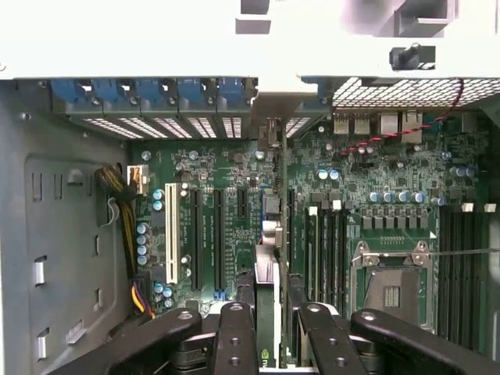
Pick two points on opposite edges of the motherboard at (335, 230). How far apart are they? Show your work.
Real size ≈ 31.5 cm
Endpoints: (137, 230), (483, 230)
Apparent size = 483 − 137 = 346 px
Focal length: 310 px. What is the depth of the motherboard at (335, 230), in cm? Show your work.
Depth = focal length × real size / apparent size = 310 × 31.5 / 346 = 28.2 cm
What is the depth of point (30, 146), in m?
0.149
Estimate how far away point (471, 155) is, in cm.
28.2
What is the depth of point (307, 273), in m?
0.277
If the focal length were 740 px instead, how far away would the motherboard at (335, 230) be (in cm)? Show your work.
Depth = focal length × real size / apparent size = 740 × 31.5 / 346 = 67.4 cm
